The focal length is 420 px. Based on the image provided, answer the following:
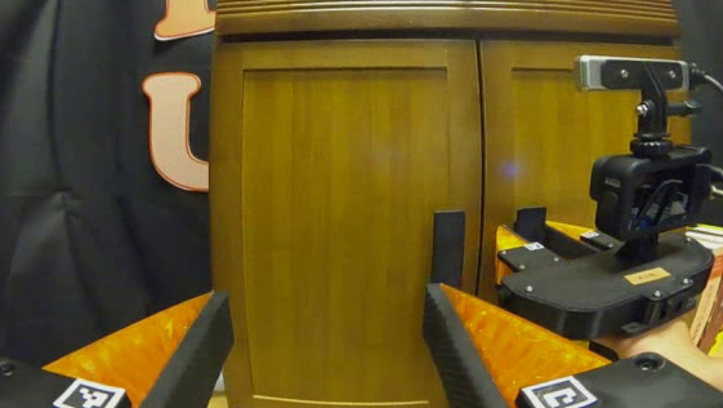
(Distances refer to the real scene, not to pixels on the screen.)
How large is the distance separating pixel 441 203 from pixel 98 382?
36.1 cm

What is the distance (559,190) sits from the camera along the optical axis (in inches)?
16.00

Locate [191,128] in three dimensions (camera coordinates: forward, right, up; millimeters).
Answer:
(889, -398, 188)

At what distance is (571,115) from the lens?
0.39m

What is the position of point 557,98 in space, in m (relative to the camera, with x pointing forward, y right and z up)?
(0.388, 0.209, 0.113)

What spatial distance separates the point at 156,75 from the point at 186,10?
0.20 m

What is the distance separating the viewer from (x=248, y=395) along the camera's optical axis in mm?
478

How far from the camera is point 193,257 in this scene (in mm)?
1011

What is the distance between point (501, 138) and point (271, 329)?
0.34m

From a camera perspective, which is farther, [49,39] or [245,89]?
[49,39]

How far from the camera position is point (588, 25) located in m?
0.37

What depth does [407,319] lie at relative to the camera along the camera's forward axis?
438 millimetres

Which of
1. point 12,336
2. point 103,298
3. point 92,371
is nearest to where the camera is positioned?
point 92,371

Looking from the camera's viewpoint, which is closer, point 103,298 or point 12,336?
point 12,336

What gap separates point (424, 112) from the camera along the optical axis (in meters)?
0.39

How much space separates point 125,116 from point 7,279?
0.58 meters

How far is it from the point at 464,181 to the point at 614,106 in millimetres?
202

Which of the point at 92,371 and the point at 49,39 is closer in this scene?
the point at 92,371

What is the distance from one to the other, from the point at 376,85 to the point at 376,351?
1.090 ft

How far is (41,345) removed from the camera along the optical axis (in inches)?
30.14

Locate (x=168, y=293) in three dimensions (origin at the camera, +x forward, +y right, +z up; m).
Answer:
(1.066, -0.530, -0.317)

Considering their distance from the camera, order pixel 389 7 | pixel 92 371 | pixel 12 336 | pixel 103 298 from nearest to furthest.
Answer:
pixel 92 371, pixel 389 7, pixel 12 336, pixel 103 298

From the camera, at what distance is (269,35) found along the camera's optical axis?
383 millimetres
